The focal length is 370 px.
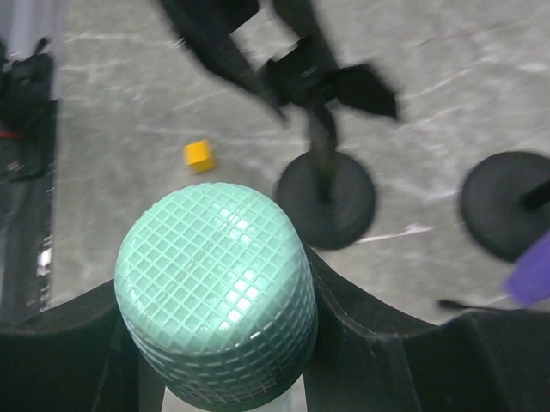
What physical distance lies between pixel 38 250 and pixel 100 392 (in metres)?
0.453

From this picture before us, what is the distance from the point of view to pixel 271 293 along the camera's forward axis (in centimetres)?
7.3

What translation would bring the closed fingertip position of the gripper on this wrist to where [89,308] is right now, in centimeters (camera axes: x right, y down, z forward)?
(-2.5, 0.4, -7.0)

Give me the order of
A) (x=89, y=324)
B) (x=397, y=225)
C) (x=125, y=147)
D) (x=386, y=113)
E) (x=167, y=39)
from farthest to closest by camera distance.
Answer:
(x=167, y=39), (x=125, y=147), (x=397, y=225), (x=386, y=113), (x=89, y=324)

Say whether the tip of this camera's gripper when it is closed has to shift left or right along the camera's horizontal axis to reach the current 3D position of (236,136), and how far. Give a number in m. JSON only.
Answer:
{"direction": "left", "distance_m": 0.031}

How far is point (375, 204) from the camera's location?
0.401 metres

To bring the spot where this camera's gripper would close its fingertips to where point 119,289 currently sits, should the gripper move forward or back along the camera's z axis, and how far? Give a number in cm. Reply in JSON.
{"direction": "back", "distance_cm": 7.3}

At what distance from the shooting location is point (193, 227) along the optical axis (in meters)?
0.080

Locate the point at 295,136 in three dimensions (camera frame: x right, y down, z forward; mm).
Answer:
(23, -81, 440)

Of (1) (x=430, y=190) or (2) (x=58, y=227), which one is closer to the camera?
(1) (x=430, y=190)

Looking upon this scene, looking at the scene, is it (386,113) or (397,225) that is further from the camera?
(397,225)

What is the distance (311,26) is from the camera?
0.683ft

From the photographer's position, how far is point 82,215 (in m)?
0.446

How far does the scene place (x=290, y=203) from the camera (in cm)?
40.2

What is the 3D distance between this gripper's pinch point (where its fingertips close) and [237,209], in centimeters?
6.9

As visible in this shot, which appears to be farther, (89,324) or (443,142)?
(443,142)

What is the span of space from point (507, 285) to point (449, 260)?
9.0cm

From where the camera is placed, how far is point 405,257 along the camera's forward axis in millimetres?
382

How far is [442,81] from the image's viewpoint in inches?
17.16

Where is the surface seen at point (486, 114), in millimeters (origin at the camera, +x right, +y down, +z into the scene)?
(229, -99, 417)

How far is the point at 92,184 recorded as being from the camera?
45.8 centimetres

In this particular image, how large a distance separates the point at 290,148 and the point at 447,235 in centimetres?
18.9

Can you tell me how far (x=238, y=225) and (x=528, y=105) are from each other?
0.449 metres

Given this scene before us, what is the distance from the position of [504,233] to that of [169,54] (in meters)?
0.454

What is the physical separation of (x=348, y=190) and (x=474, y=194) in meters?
0.121

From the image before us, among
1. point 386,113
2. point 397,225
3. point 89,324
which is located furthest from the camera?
point 397,225

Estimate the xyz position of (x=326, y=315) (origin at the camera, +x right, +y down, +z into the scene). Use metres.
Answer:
(0.011, 0.025, 0.085)
